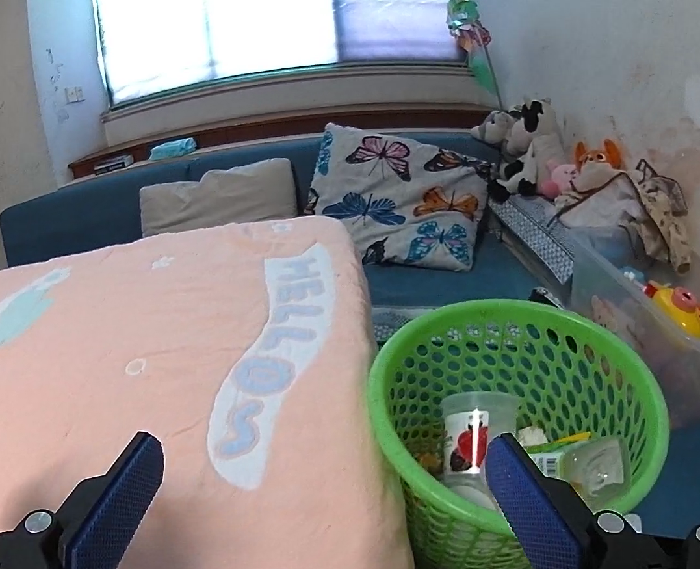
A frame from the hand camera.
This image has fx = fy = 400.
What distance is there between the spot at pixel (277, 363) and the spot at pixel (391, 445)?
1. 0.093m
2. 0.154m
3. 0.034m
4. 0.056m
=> 2
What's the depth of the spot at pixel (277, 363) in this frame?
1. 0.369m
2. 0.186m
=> 1
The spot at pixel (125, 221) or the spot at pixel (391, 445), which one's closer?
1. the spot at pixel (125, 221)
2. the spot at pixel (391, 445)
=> 2
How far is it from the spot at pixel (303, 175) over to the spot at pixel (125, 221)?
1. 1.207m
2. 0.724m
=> 2
